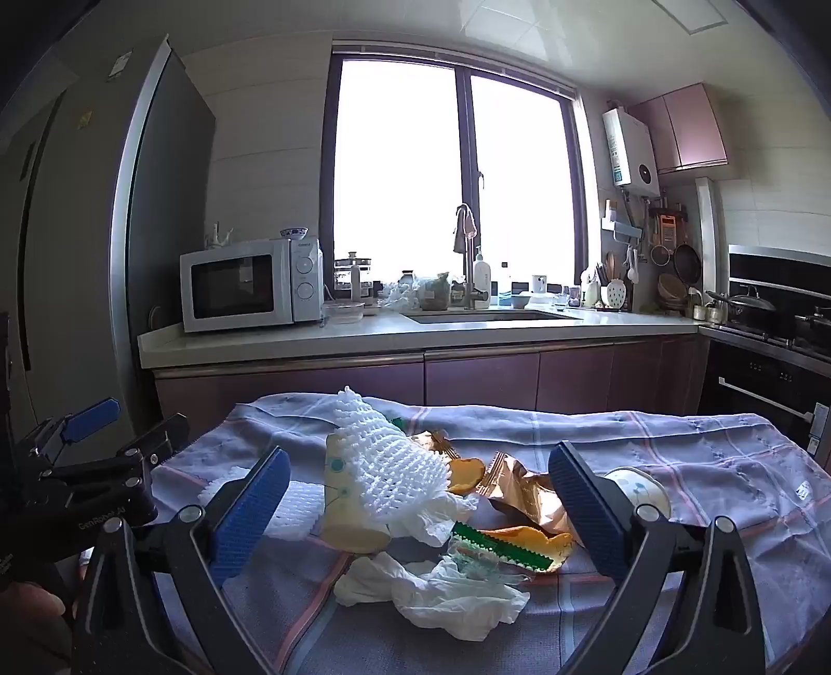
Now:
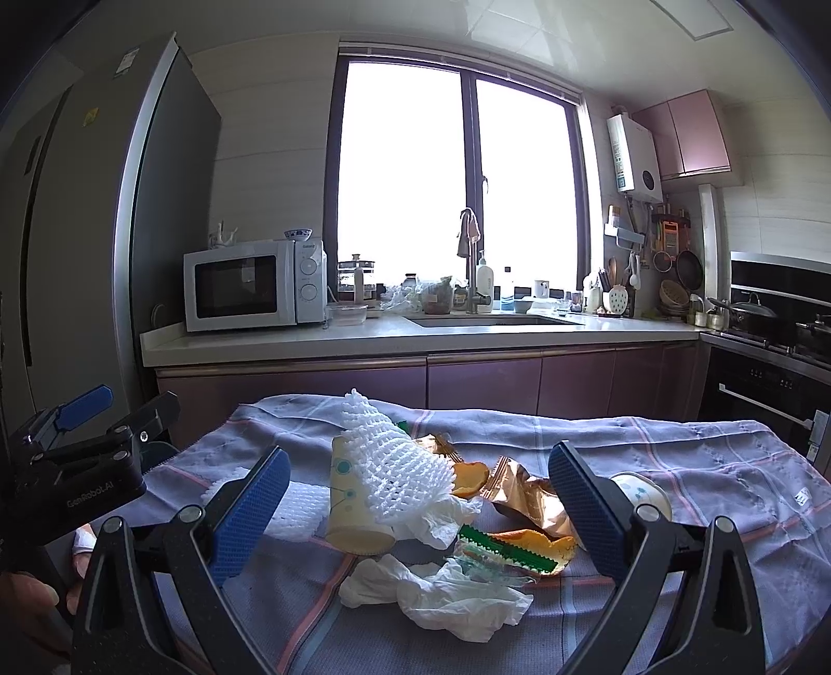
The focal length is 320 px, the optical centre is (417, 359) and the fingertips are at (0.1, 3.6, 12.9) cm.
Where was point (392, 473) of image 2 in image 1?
[386, 471]
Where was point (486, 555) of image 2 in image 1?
[481, 553]
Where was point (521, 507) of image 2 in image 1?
[517, 503]
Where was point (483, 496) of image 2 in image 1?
[480, 492]
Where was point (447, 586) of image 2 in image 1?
[442, 585]
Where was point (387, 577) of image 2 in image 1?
[381, 575]
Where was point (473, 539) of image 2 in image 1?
[466, 536]
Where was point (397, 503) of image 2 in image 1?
[390, 501]
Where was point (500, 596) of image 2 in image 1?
[496, 594]
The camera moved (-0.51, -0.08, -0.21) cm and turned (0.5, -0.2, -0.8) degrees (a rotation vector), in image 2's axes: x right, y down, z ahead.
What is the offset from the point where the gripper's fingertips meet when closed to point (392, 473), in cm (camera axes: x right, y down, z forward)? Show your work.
In image 1: (386, 471)
Lens distortion: small
Corrected for the turn = (386, 471) rotated by (-0.5, 0.2, 0.8) degrees = (385, 474)
Shift in x = 385 − 392 = -7 px, too small to triangulate
Estimated depth ≈ 21.6 cm
Right of the camera ≈ -1.8 cm
Down from the camera ≈ 8.1 cm
Offset = (right, down, depth) − fingertips = (-1.8, 8.1, 21.6) − (0.1, 3.6, 12.9) = (-1.9, 4.5, 8.7) cm
Would closing now pinch that exact spot? no
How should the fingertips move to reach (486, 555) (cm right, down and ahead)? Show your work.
In image 1: (481, 553)
Lens distortion: too large to triangulate
Estimated depth ≈ 16.1 cm
Right of the camera ≈ 4.1 cm
Down from the camera ≈ 11.7 cm
Offset = (right, down, depth) − fingertips = (4.1, 11.7, 16.1) − (0.1, 3.6, 12.9) = (4.0, 8.1, 3.2) cm
Would closing now pinch that exact spot? no
